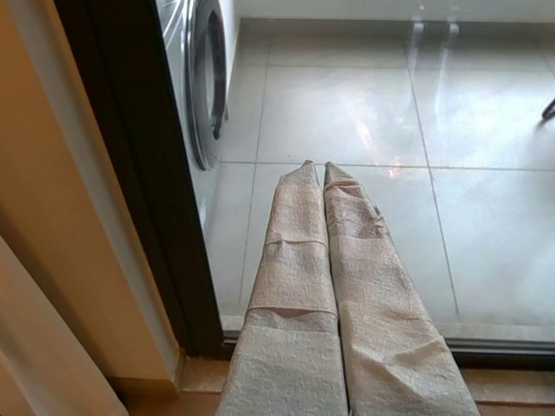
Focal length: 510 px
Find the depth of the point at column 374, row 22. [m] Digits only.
2.01
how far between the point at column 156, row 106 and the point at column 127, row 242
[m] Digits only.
0.26
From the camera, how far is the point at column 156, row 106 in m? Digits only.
0.69
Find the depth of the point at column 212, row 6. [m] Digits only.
1.24
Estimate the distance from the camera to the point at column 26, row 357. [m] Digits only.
0.84
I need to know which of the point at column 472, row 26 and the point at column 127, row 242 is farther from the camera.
point at column 472, row 26
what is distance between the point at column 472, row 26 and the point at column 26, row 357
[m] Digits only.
1.91
